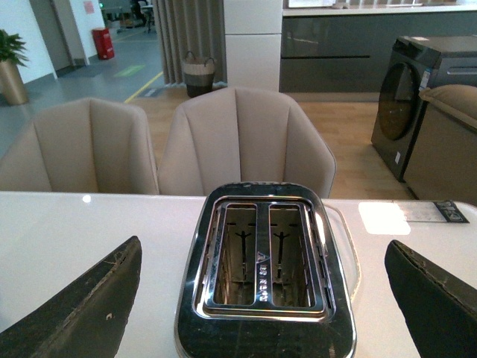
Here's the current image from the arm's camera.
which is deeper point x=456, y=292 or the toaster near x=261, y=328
My answer is the toaster near x=261, y=328.
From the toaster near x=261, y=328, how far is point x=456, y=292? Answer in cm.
Best guess: 18.5cm.
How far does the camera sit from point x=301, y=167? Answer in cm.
Around 86.8cm.
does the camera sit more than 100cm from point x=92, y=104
no
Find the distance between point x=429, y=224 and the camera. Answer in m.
About 0.623m from the camera.
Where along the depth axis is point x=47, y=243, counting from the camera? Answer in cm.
Close to 60.5cm.
